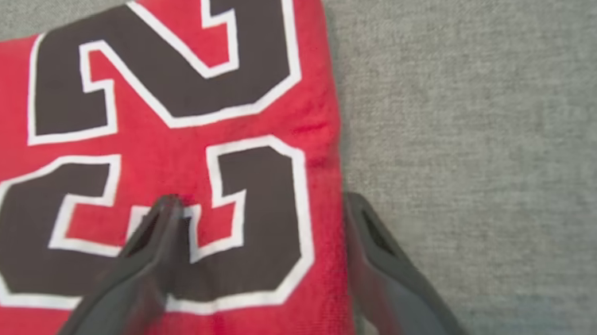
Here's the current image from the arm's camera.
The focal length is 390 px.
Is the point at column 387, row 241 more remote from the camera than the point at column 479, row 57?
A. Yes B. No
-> B. No
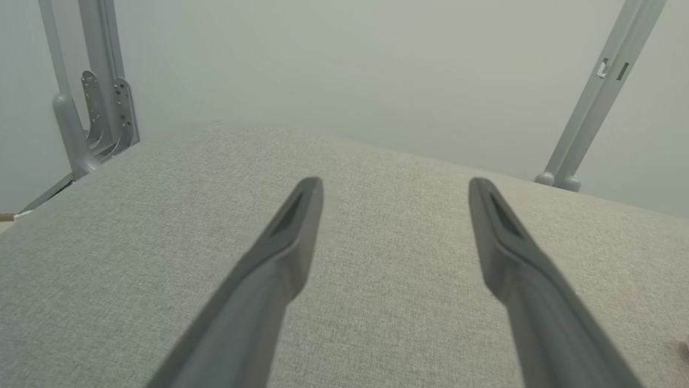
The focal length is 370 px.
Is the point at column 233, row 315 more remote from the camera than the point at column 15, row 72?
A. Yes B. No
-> B. No
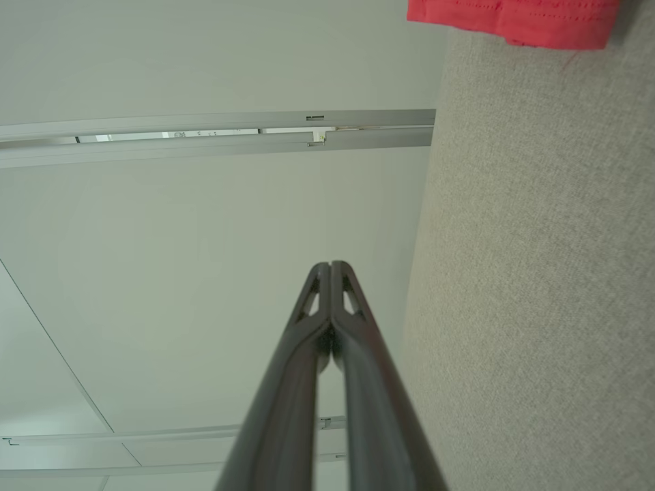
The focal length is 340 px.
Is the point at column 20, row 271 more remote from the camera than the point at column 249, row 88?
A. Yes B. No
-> A. Yes
